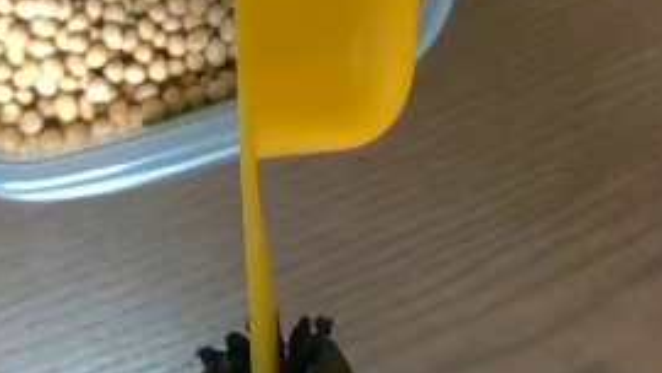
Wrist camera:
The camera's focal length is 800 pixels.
Query: The point at (574, 371) is how far from the point at (40, 177)? Measure in metres.
Result: 0.213
Query: Estimate depth: the point at (574, 371). Measure in metres.
Result: 0.313
Query: For my depth test, please say which of the point at (40, 177) and the point at (650, 82) is the farther object.
Result: point at (650, 82)
Query: Under 0.5 meters from the camera, the point at (116, 276)?
Result: yes
Query: In this photo, does the point at (655, 3) lie less than 0.7 meters from the point the shot was taken from?
Result: yes
Query: Camera-to-point at (599, 65) range? Measure in metres.
Result: 0.308
Query: Give me the range from the camera to the point at (391, 330). Measure in metres.
Result: 0.296
